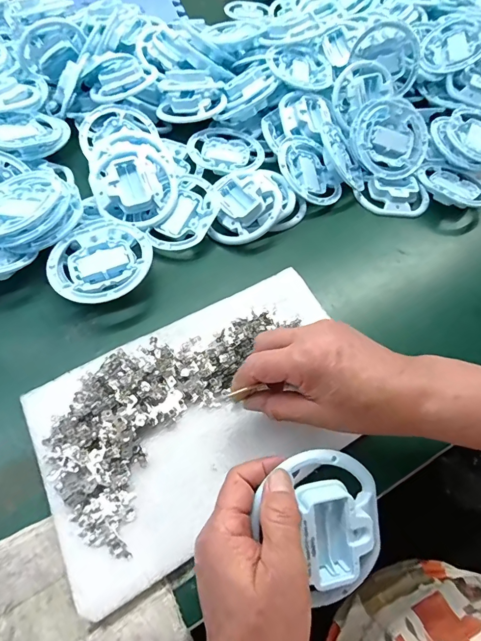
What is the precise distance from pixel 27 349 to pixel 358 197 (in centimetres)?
46.4

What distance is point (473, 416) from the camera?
262 mm

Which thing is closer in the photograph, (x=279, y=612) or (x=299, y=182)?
(x=279, y=612)

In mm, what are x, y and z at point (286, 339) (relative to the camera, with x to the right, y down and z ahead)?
(35, 14, 288)

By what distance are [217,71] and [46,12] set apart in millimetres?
308

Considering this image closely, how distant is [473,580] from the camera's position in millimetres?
389

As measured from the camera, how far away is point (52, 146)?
1.686 ft

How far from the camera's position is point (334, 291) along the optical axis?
44.6cm

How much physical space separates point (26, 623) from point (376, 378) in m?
0.289

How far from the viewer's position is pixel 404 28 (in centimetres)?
53.7

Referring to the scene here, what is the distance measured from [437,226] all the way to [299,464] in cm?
42.9

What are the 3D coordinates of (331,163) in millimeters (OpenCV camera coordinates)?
(123, -214, 507)

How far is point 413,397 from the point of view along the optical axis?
260 mm

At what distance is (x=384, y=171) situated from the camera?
1.756 feet

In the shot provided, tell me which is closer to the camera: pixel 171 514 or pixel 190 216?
pixel 171 514

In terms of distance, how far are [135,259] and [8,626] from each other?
30.3 cm

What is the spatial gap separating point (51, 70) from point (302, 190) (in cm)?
44.4

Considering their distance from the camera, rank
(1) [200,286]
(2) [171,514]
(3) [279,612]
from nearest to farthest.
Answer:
(3) [279,612] < (2) [171,514] < (1) [200,286]

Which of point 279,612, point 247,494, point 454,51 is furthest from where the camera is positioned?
point 454,51

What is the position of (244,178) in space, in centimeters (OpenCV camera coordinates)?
(0.5, -18.0, 47.0)

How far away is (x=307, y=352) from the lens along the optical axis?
0.871 ft

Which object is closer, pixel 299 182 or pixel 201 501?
pixel 201 501

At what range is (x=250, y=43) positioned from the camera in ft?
1.985
